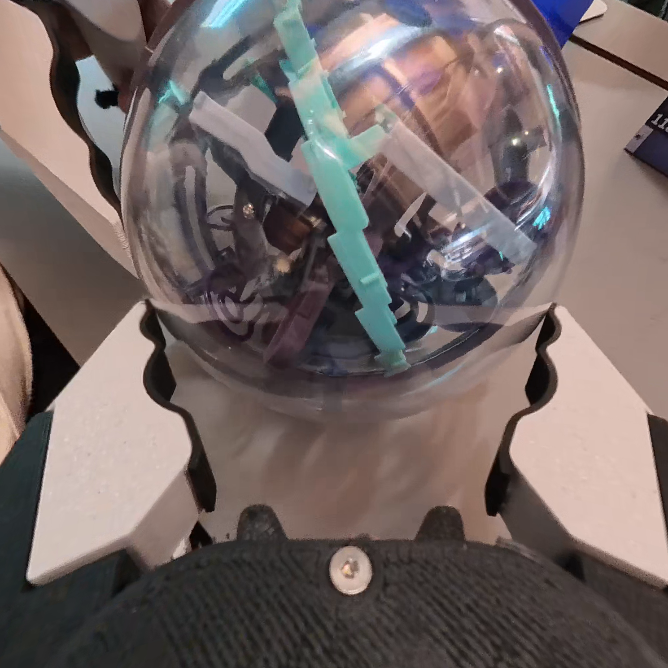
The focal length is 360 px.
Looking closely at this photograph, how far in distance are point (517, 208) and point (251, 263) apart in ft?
0.216

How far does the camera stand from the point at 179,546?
0.237 ft

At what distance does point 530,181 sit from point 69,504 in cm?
11.5

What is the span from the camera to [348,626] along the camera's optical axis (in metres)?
0.046

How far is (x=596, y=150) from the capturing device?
307mm

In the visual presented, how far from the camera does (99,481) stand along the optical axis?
0.068 meters

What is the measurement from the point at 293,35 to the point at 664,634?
0.120 meters

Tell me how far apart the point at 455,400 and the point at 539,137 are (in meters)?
0.143

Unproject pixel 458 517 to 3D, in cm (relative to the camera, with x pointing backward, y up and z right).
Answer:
(-6.0, -3.0, 2.1)

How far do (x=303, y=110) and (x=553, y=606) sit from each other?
9.4 centimetres

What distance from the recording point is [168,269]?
9.7cm

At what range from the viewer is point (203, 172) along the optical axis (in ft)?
0.281

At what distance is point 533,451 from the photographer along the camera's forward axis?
70 millimetres

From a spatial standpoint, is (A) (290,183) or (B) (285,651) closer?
(B) (285,651)

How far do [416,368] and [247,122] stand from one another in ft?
0.238

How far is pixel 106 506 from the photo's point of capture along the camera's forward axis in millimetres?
64

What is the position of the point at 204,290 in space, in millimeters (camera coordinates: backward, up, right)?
(-95, 12, -33)

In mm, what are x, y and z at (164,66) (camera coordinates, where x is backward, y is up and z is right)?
(-89, 67, -42)

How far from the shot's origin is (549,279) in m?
0.098
